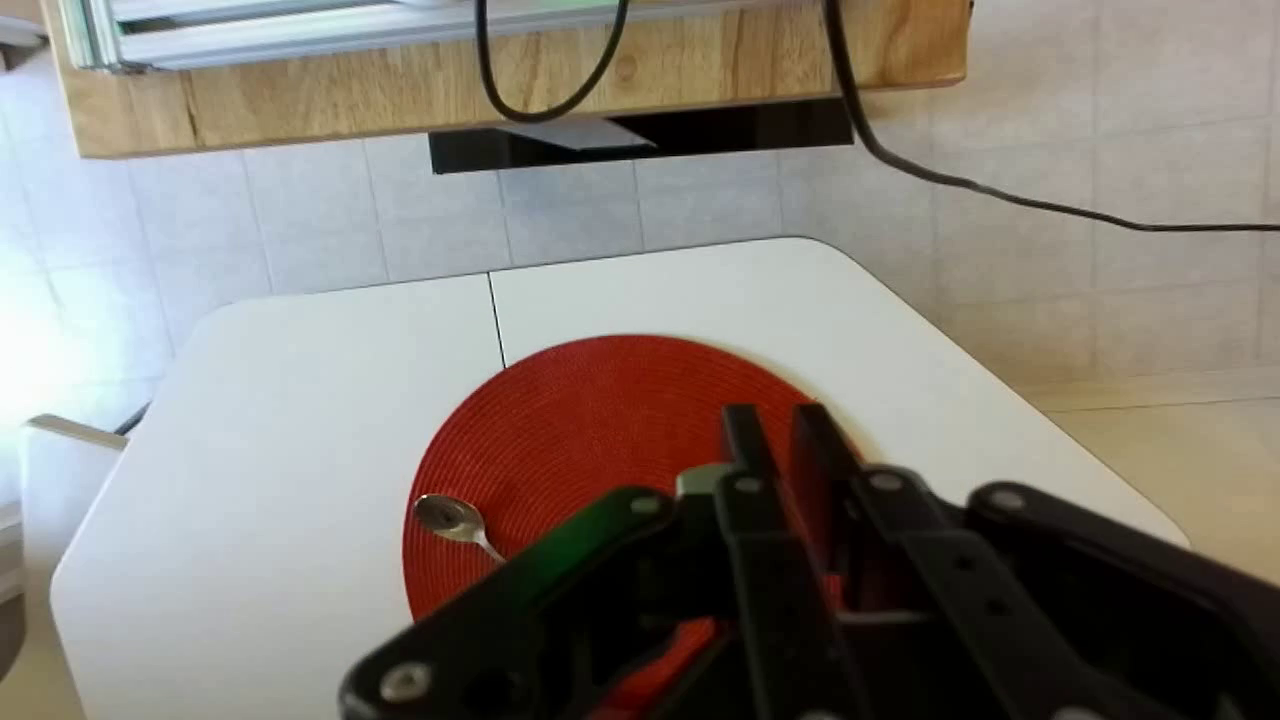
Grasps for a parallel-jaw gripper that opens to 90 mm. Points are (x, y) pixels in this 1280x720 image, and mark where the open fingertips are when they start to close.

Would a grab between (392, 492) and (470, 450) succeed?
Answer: No

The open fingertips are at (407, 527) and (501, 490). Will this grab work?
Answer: Yes

